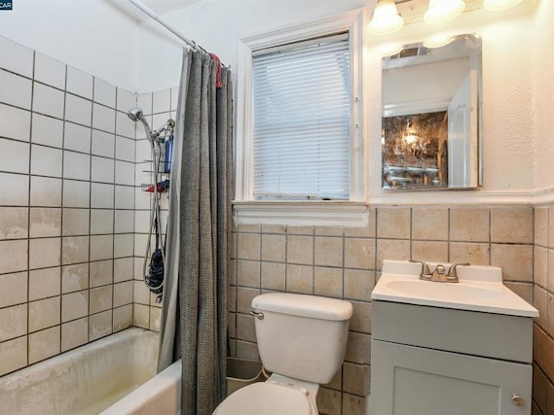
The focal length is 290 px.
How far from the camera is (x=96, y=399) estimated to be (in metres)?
1.64

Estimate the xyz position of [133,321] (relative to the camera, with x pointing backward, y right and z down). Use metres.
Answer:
(-1.98, -0.96, 0.77)

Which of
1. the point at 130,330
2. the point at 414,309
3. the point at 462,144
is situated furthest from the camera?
the point at 130,330

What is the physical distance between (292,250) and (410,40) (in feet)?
3.82

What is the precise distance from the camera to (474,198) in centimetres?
123

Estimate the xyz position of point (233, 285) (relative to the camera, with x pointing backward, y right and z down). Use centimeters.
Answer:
(-167, -25, 45)

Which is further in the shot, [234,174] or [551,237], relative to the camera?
[234,174]

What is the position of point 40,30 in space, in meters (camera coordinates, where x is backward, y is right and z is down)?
(-1.51, -1.21, -0.90)

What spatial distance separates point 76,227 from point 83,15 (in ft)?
4.04

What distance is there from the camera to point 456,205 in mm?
1257

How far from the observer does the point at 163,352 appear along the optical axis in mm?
1404

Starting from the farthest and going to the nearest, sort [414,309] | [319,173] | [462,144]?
[319,173] > [462,144] > [414,309]

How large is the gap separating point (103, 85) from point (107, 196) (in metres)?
0.69

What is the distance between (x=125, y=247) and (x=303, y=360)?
1.36 metres

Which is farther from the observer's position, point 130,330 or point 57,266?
point 130,330

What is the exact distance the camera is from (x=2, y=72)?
4.46 ft

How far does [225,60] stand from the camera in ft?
5.80

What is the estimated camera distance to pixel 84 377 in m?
1.59

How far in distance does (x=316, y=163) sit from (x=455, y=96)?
0.69m

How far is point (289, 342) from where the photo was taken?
130 centimetres

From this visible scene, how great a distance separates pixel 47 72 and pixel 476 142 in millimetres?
2110

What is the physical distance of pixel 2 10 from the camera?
138 centimetres
